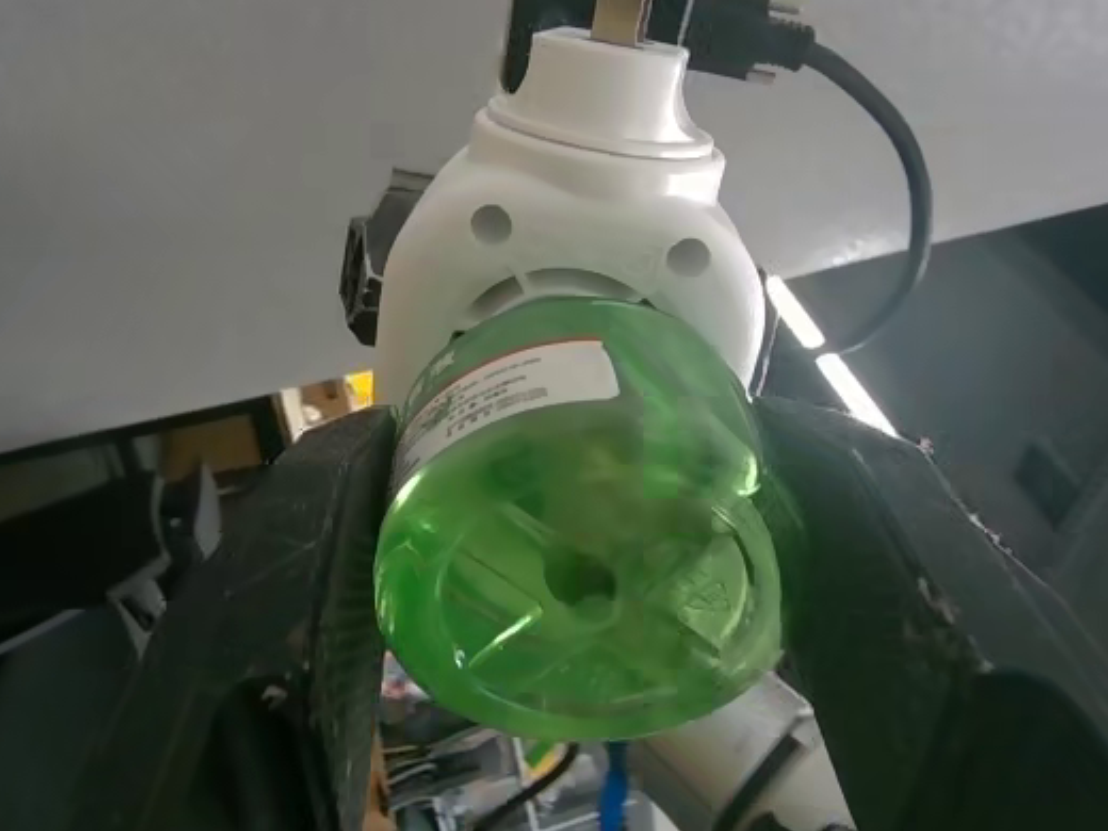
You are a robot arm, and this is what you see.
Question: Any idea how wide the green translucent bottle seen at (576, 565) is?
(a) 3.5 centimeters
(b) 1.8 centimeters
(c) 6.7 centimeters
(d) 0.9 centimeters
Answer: (a)

